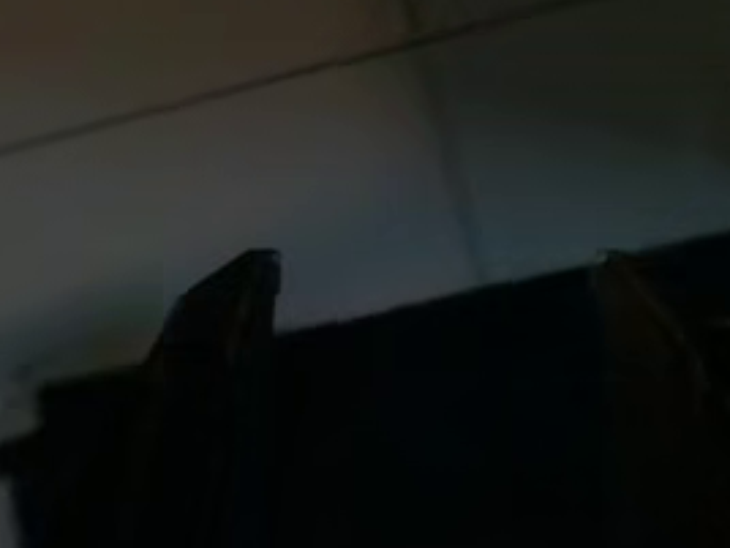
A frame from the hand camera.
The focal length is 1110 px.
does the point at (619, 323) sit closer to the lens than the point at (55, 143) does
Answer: Yes
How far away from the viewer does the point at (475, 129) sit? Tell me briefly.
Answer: About 611 millimeters.
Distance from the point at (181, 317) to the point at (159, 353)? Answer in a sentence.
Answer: They're about 4 millimeters apart.
